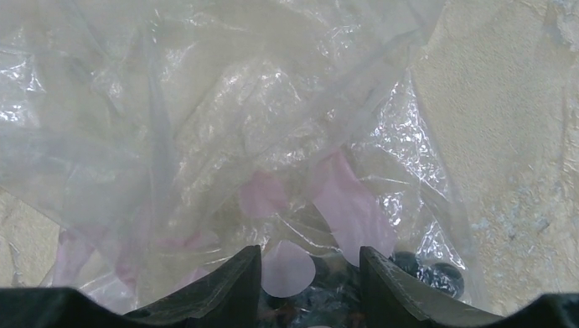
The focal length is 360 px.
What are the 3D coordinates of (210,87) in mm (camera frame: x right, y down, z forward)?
(-40, -39, 188)

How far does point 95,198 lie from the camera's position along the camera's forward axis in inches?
7.60

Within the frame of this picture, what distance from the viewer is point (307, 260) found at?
6.26 inches

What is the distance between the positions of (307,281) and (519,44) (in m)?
0.160

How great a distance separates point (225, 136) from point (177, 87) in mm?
35

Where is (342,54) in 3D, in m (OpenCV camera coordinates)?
(0.027, -0.056, 0.183)

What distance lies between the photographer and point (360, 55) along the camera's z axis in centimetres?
18.3

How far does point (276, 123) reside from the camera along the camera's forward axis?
0.186 meters

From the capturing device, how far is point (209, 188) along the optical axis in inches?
7.45

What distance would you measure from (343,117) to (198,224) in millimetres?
91

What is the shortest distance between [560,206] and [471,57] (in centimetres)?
9.2

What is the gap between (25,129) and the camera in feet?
0.639

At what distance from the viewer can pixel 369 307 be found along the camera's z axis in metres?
0.113

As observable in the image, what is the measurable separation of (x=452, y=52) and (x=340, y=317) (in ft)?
0.459

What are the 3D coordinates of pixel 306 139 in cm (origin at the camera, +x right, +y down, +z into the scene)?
(0.9, -1.2, 18.5)

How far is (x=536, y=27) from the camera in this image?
178mm

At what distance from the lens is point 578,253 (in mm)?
181

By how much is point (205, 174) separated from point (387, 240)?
96 mm
